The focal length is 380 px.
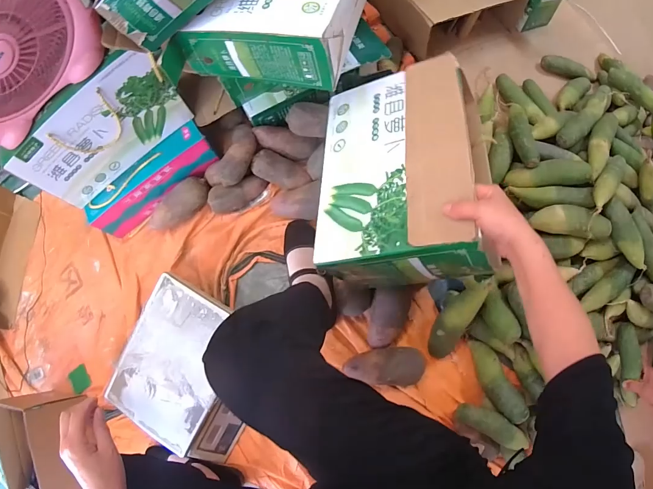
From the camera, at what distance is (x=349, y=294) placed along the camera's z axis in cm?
72.7

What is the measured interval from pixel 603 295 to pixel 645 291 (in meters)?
0.110

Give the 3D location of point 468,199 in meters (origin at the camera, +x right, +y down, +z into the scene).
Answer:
(0.181, -0.056, 0.451)

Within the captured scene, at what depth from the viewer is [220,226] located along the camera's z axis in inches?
33.34

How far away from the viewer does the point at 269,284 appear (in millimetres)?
834

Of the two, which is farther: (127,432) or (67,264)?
(67,264)

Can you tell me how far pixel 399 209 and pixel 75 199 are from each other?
704mm

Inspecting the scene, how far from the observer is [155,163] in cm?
75.2

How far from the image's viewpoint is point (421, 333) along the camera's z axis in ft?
2.536

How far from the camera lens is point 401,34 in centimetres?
88.4

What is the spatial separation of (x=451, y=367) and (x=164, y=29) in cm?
83.9

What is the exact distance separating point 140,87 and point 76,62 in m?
0.147

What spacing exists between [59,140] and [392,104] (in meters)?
0.615

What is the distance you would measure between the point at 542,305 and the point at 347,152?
15.59 inches

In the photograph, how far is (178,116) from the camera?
2.396 ft

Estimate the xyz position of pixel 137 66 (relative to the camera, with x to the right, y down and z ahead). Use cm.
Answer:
(-33.9, -31.8, 55.4)

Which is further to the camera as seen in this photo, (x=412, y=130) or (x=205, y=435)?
(x=205, y=435)

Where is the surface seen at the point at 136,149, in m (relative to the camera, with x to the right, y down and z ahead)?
(-0.420, -0.206, 0.729)

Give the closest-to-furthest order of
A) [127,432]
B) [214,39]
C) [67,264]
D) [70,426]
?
[70,426] < [214,39] < [127,432] < [67,264]

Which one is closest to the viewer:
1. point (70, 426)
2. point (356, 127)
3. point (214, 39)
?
point (70, 426)

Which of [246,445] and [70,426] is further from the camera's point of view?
[246,445]

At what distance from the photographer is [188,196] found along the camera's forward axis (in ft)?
2.670

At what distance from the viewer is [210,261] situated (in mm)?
835
